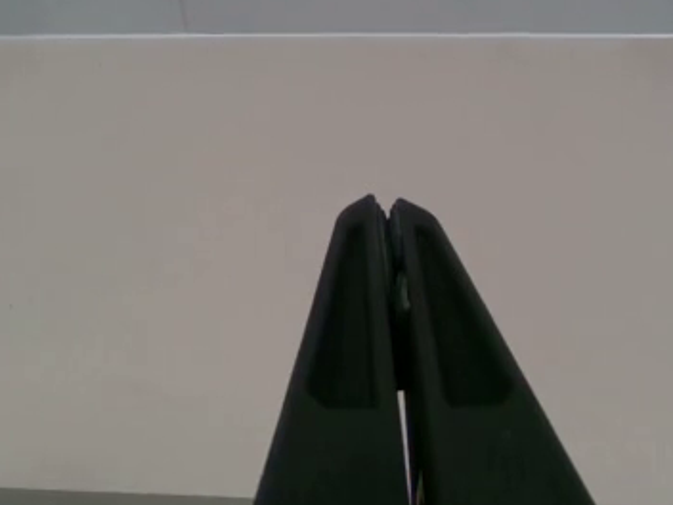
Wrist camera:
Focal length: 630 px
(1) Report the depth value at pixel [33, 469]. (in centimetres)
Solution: Roughly 33.4 centimetres
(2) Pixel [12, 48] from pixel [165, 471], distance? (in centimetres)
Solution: Roughly 57.4 centimetres
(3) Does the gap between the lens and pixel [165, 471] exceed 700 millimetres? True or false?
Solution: False
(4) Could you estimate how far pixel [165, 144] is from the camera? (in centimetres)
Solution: Roughly 55.2 centimetres
